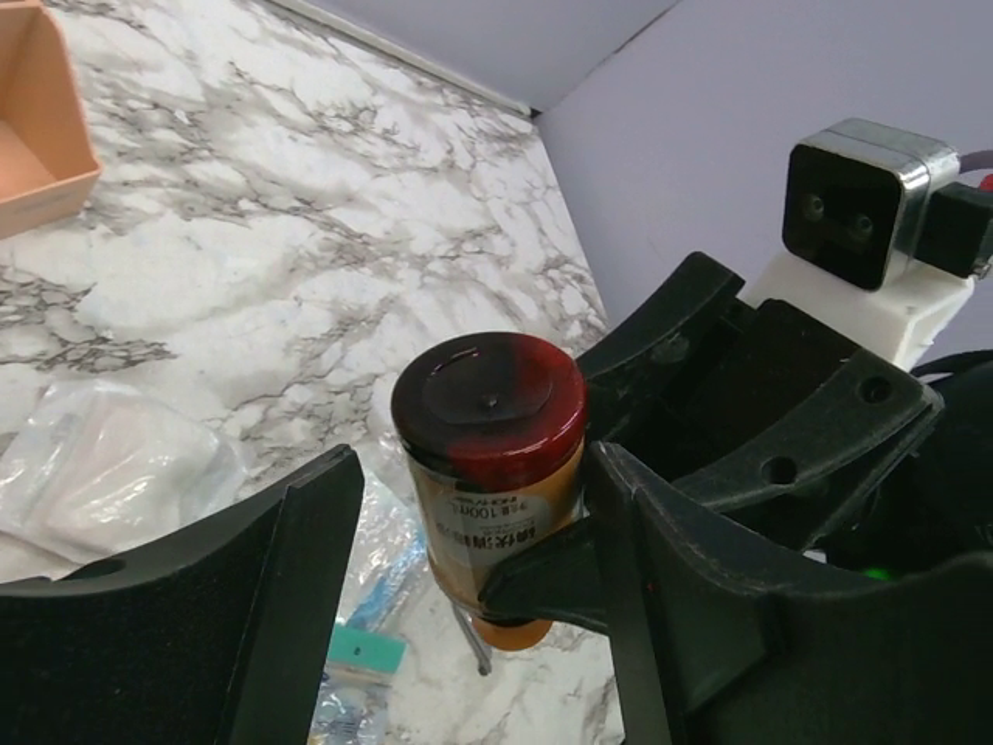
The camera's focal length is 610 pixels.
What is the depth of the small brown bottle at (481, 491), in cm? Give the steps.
Physical span: about 3.7 cm
Opposite edges: (418, 491), (576, 491)
Apparent span = 576 - 418 = 158 px
Depth = focal length * physical span / apparent span = 610 * 3.7 / 158 = 14.3 cm
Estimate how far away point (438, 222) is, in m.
0.602
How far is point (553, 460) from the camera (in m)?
0.129
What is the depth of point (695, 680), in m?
0.069
